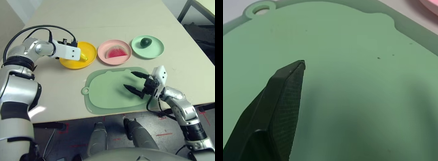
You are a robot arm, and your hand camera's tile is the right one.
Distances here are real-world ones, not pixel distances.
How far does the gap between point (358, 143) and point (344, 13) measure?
0.15 meters

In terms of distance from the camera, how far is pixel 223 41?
0.25 m

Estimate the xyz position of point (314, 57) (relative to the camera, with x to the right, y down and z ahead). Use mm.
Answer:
(-14, -21, 223)

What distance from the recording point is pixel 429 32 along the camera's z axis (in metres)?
0.22

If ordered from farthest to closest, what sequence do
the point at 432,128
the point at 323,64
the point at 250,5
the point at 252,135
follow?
the point at 250,5 → the point at 323,64 → the point at 432,128 → the point at 252,135

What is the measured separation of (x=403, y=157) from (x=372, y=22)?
0.14 m

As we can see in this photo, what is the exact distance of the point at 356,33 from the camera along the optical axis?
0.23 m

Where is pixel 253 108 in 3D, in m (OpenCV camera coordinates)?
(-0.028, 0.010, 0.092)

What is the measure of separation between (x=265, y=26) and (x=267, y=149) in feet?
0.64

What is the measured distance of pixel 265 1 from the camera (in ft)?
0.95

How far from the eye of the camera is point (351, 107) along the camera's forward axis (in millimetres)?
184

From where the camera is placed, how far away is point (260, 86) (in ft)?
0.69

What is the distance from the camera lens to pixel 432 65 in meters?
0.20

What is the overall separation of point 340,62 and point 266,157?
136 mm

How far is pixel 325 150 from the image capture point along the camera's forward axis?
0.549 ft

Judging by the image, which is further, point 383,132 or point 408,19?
point 408,19

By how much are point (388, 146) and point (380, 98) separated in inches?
1.50

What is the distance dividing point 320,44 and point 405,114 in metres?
0.10

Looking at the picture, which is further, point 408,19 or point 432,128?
point 408,19

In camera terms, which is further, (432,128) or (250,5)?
(250,5)

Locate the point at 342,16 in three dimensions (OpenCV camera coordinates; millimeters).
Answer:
(13, -70, 256)

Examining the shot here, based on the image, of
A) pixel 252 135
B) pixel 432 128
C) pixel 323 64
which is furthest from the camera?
pixel 323 64

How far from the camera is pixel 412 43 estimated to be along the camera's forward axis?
8.49 inches
